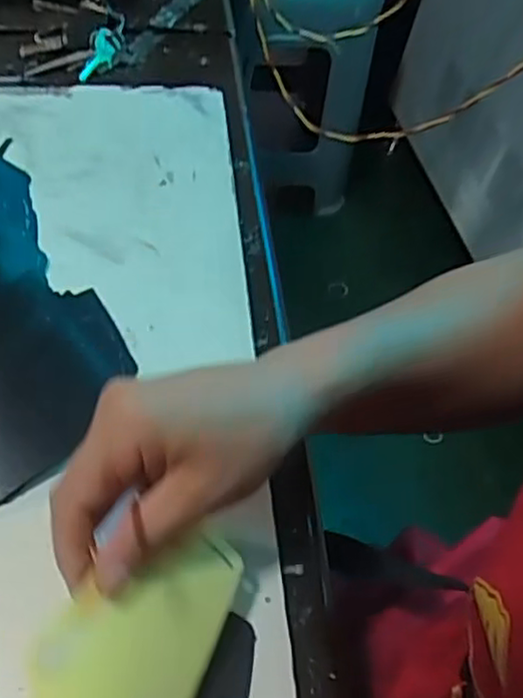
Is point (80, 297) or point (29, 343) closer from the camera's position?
point (29, 343)

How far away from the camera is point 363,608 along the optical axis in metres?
0.45

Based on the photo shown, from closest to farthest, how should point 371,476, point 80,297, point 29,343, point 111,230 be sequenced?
1. point 29,343
2. point 80,297
3. point 111,230
4. point 371,476

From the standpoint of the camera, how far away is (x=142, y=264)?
457mm

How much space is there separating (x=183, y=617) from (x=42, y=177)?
14.00 inches

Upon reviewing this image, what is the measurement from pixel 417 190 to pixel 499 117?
14.09 inches

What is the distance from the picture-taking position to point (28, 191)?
487mm

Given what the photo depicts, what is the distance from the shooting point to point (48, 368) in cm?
36.4

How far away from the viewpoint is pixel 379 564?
1.516ft

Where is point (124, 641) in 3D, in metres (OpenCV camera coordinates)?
(-0.056, 0.123, 0.256)

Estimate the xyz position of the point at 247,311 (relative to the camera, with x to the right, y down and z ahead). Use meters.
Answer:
(-0.013, -0.020, 0.448)

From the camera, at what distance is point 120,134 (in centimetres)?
55.0

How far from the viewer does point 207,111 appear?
1.923ft

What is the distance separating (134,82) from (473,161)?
1100 millimetres

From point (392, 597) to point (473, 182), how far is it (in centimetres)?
125.2

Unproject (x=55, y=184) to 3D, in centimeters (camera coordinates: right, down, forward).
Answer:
(-15.5, -11.8, 50.2)

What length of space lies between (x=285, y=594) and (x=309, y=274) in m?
1.47

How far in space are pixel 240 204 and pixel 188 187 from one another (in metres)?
0.04

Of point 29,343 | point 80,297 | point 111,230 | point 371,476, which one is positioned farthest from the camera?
point 371,476

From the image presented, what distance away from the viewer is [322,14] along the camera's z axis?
1482mm

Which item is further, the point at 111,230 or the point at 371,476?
the point at 371,476

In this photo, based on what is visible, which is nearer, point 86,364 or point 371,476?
point 86,364

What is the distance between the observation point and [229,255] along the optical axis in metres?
0.47
